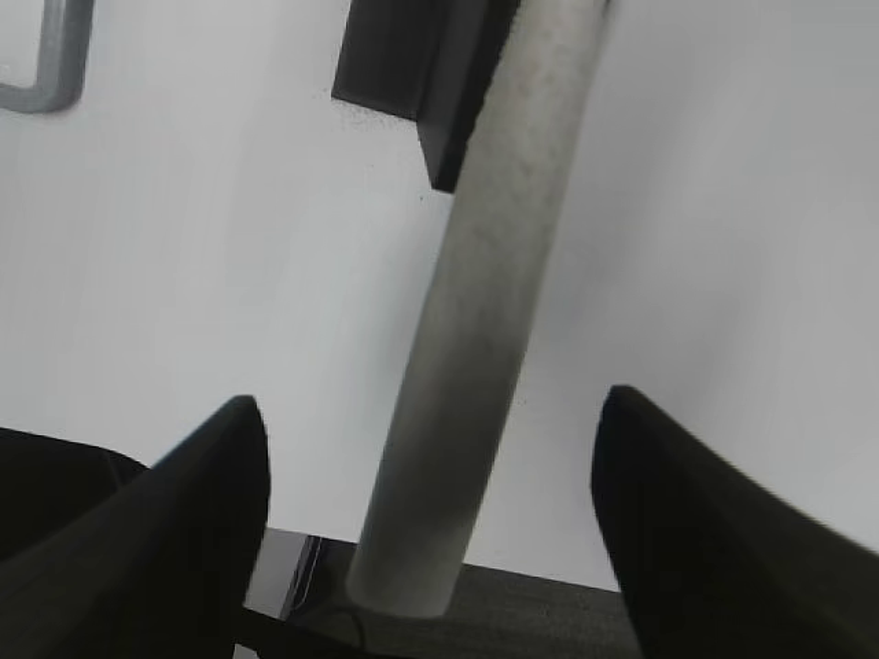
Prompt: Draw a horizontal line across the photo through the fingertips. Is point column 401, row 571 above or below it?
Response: Below.

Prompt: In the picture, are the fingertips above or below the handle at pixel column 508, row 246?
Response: Below.

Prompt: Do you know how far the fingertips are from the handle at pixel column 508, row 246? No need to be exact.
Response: 4 centimetres.

